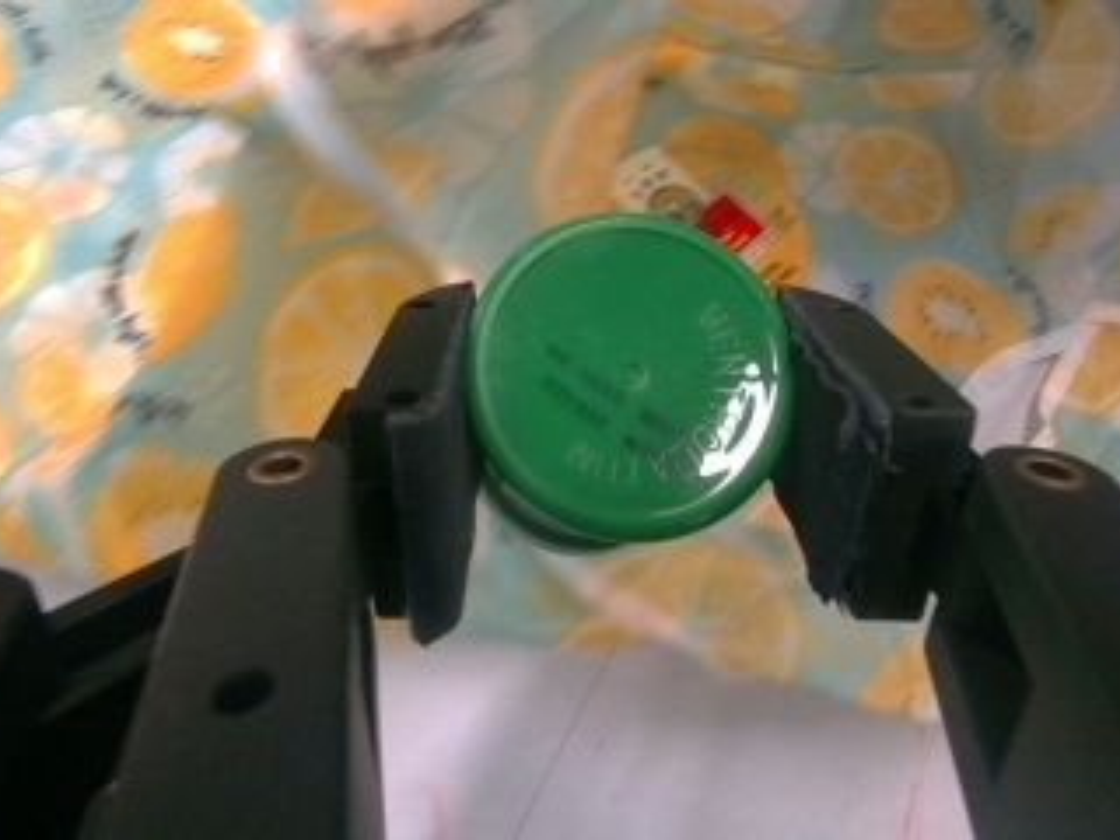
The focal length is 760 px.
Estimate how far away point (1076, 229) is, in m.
0.255
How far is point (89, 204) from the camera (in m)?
0.238
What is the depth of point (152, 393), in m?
0.216
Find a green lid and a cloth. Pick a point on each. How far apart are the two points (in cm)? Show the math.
Green lid: at (628, 327), depth ~ 8.4 cm
Cloth: at (159, 183), depth ~ 24.3 cm
Offset in the image plane ~ 15.4 cm
Depth offset = 24.3 - 8.4 = 15.9 cm
Total distance = sqrt(offset in the image plane**2 + depth offset**2) = sqrt(15.4**2 + 15.9**2) = 22.1 cm
